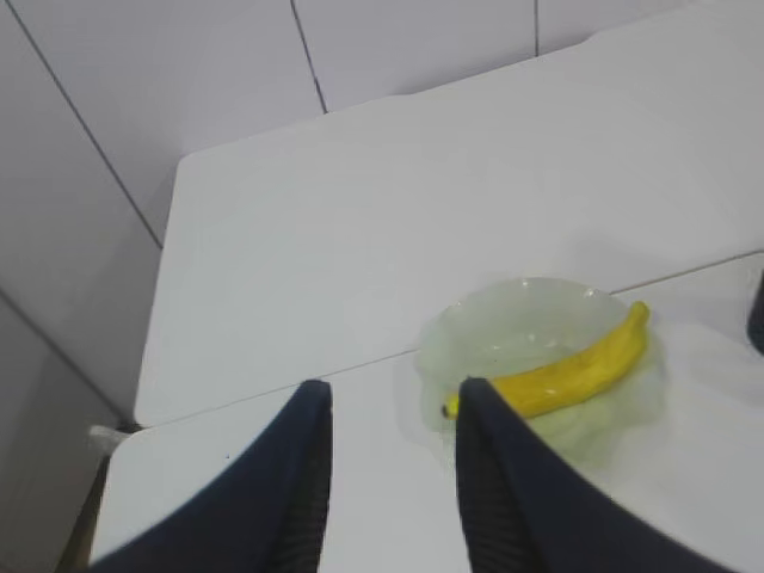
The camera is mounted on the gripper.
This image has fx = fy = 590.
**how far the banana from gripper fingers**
Close to 44.5 cm.

